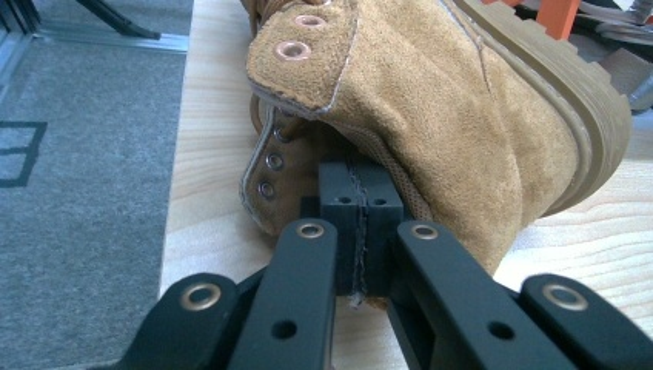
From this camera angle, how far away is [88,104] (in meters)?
0.913

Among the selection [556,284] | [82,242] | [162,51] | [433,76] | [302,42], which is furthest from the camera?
[162,51]

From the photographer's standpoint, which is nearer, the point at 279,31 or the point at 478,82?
the point at 279,31

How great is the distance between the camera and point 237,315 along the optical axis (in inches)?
2.39

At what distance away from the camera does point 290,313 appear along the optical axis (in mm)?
54

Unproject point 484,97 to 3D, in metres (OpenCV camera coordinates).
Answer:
(0.052, -0.029, 0.110)

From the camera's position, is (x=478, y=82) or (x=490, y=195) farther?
(x=478, y=82)

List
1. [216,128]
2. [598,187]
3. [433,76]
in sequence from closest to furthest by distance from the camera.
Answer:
[433,76] → [598,187] → [216,128]

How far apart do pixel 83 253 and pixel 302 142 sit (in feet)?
2.628

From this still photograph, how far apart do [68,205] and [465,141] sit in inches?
35.95

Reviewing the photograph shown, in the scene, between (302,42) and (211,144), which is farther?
(211,144)

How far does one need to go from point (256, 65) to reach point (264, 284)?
0.189 feet

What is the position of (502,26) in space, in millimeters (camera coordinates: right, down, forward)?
(75, -67, 141)

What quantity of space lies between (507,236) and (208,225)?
0.124 m

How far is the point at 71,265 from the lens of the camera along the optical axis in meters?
0.693

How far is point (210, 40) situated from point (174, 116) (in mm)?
814

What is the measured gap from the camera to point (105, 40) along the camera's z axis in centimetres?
104.0

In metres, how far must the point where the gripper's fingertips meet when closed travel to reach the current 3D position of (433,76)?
0.046

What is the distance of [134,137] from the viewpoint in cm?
89.0

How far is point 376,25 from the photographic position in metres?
0.105

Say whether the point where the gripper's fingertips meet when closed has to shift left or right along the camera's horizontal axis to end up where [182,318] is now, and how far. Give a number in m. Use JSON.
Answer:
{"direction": "left", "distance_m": 0.028}

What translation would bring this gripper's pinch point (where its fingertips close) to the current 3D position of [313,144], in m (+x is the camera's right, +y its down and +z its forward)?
(-0.009, -0.010, 0.010)

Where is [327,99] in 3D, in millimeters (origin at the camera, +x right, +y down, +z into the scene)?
(0, -22, 88)

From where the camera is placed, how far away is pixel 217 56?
0.737ft

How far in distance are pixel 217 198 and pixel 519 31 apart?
6.18 inches

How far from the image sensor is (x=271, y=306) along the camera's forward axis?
0.055m

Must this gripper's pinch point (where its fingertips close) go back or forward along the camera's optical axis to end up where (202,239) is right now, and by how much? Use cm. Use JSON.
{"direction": "forward", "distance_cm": 4.5}
